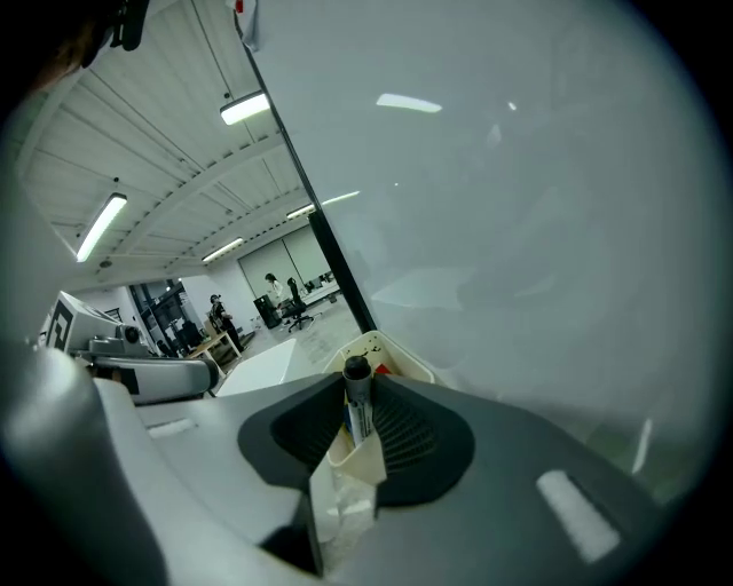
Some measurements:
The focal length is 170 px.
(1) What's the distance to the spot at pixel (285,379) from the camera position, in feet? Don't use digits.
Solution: four feet
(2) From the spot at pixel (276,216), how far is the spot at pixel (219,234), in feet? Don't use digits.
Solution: five feet
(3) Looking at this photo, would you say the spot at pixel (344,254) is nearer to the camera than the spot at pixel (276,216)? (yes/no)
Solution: yes
